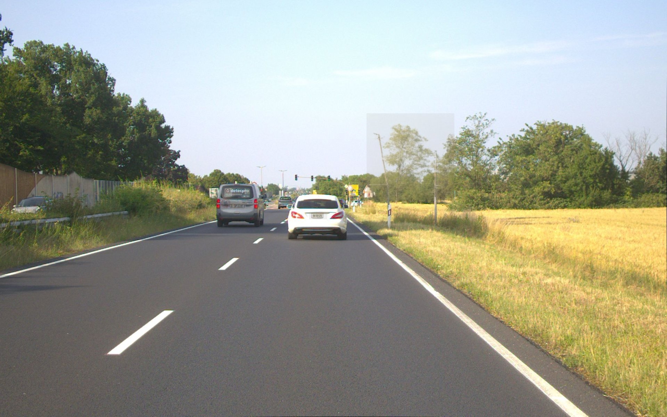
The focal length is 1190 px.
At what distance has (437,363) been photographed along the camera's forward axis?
10.6 m

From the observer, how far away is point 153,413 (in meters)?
8.20

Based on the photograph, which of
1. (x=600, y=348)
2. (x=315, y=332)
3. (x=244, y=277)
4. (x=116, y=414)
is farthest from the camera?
(x=244, y=277)

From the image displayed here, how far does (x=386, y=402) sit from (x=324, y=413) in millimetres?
552

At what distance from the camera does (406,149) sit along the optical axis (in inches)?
2408

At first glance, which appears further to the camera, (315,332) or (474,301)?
(474,301)

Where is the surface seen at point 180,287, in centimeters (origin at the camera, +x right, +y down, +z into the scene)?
(-238, 131, 1877)

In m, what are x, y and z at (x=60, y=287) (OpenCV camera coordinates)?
(-4.19, 1.28, 18.43)

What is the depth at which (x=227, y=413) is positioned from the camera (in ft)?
27.1

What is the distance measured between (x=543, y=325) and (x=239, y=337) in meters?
3.33

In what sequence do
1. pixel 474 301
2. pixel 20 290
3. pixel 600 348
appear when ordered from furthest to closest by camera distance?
pixel 20 290 > pixel 474 301 > pixel 600 348

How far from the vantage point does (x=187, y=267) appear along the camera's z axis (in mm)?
23682

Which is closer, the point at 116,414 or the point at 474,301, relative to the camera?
the point at 116,414

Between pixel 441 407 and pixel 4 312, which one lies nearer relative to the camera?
pixel 441 407

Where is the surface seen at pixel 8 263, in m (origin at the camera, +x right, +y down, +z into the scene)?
(-6.45, 1.17, 23.81)

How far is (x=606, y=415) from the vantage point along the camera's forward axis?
27.1ft

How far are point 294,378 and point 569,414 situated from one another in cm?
251

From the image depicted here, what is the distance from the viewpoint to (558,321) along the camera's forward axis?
13.5 metres

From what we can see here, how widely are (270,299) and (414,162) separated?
44807 mm

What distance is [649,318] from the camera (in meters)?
14.4

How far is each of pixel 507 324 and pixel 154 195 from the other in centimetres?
4079

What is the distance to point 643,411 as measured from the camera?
27.1ft

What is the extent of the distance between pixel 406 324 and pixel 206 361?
3769 mm
